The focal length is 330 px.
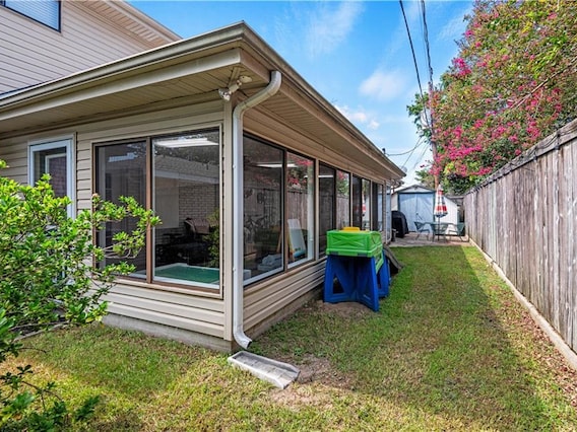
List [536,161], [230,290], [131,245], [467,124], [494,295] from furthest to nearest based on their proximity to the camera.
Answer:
1. [467,124]
2. [494,295]
3. [536,161]
4. [230,290]
5. [131,245]

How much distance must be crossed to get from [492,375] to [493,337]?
908 mm

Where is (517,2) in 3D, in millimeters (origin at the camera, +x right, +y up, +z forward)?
(3301, 3079, 4567)

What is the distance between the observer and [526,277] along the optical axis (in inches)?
166

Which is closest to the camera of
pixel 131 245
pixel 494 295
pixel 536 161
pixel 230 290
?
pixel 131 245

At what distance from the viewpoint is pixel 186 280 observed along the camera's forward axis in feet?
11.4

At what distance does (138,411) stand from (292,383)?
1.13 metres

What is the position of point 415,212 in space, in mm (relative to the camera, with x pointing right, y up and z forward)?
(7029, 197, 17663)

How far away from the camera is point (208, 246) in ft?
11.9

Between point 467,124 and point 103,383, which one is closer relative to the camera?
point 103,383

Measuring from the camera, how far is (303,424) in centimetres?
217

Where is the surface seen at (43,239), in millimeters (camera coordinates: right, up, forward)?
(-1495, -146, 2050)

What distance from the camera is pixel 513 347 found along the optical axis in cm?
318

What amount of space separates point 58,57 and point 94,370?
6.33 metres

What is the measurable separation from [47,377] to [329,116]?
384 cm

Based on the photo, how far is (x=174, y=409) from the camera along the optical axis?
2348 mm

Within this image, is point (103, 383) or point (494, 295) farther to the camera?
point (494, 295)

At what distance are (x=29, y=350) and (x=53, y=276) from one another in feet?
6.29

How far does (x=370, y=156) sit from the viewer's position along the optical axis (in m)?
6.53

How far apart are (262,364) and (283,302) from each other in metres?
1.26

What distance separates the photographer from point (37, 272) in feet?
6.51

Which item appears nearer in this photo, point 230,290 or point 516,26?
point 230,290

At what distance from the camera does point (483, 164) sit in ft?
38.1
